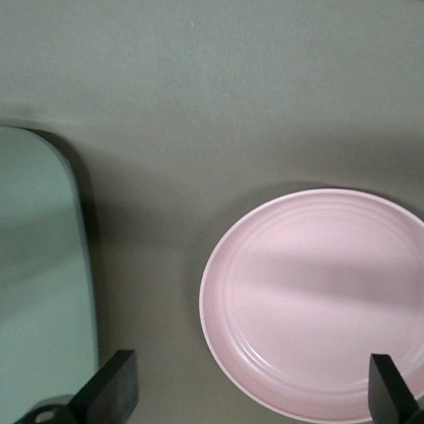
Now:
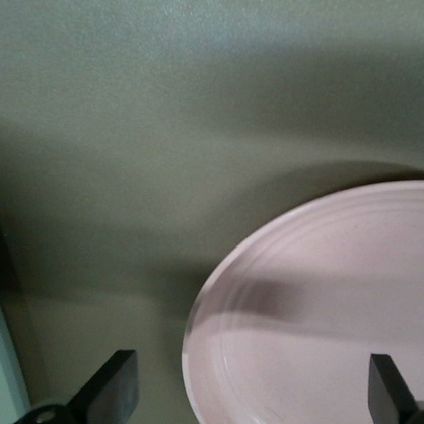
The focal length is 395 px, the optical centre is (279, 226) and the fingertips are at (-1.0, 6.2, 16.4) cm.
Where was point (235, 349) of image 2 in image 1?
[232, 299]
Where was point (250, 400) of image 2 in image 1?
[240, 336]
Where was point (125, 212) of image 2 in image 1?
[171, 206]
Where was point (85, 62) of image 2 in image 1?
[159, 125]
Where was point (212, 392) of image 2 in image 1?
[216, 325]
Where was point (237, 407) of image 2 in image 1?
[232, 339]
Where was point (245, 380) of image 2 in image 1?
[238, 323]
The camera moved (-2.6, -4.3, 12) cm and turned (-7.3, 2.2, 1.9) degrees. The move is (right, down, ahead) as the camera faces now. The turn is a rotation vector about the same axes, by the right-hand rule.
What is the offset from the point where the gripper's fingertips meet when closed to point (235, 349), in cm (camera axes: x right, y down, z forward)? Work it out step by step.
In image 1: (232, 299)
Lens distortion: small
Corrected for the turn = (232, 299) rotated by (7.3, -2.2, -1.9) degrees = (219, 250)
Disparity in y = 250 - 349 = -99 px
Pixels from centre = 250 - 226 = 24 px
Depth = (focal length · move down - pixels from centre · move ahead) / disparity = (395 · (-4.3) - 24 · 12) / (-99) = (-1698.5 - 288) / (-99) = -1986.5 / (-99) = 20.1 cm
Right of the camera = (x - centre x) · depth / focal length = (235 - 279) · 20.1 / 395 = -2.2 cm
Down from the camera = (y - centre y) · depth / focal length = (349 - 226) · 20.1 / 395 = 6.3 cm
From the fingertips = (right, down, depth) - fingertips = (-2.2, 6.3, 20.1) - (-1.0, 6.2, 16.4) = (-1.2, 0.1, 3.7) cm
Between the fingers? no
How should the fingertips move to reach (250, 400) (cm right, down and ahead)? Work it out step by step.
In image 1: (240, 336)
Lens distortion: small
Corrected for the turn = (240, 336) rotated by (7.3, -2.2, -1.9) degrees = (229, 285)
Disparity in y = 285 - 400 = -115 px
Pixels from centre = 285 - 226 = 59 px
Depth = (focal length · move down - pixels from centre · move ahead) / disparity = (395 · (-4.3) - 59 · 12) / (-115) = (-1698.5 - 708) / (-115) = -2406.5 / (-115) = 20.9 cm
Right of the camera = (x - centre x) · depth / focal length = (250 - 279) · 20.9 / 395 = -1.5 cm
Down from the camera = (y - centre y) · depth / focal length = (400 - 226) · 20.9 / 395 = 9.2 cm
From the fingertips = (right, down, depth) - fingertips = (-1.5, 9.2, 20.9) - (-1.0, 6.2, 16.4) = (-0.5, 3.0, 4.5) cm
Between the fingers? no
